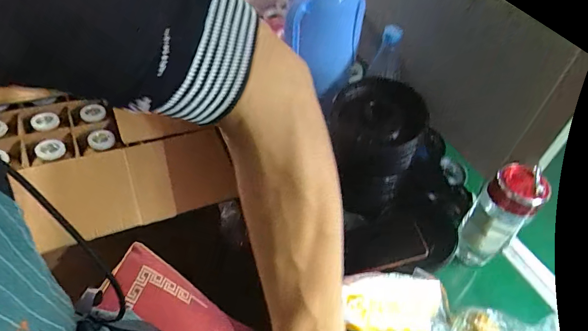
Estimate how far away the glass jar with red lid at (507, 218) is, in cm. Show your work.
Edge pixels: (538, 168), (456, 257)
Physical size ~ 18.1 cm
Size in pixels = sqrt((538 - 456)**2 + (257 - 168)**2) = 121 px
Focal length ~ 380 px
Distance = focal length * physical size / size in pixels = 380 * 18.1 / 121 = 56.8 cm
